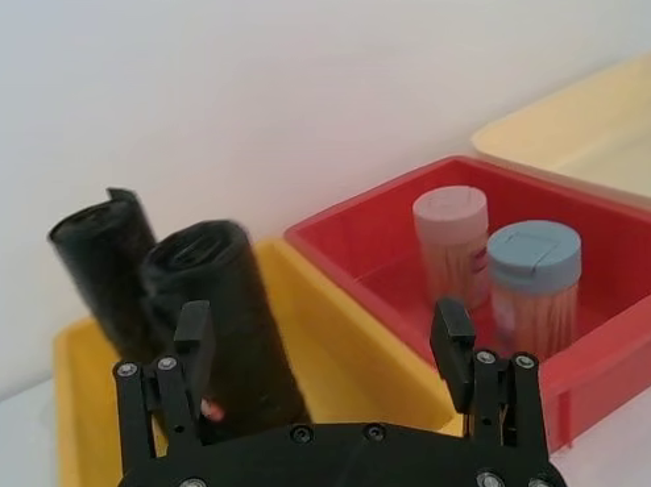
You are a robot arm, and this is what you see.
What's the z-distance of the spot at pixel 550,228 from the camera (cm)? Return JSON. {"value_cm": 30.3}
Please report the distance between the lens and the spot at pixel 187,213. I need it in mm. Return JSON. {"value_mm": 460}
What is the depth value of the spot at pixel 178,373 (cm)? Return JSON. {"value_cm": 14.2}
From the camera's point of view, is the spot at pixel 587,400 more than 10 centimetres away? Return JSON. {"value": true}
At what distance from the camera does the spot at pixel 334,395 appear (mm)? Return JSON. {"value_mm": 341}
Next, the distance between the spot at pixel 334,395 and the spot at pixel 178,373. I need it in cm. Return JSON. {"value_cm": 21.5}
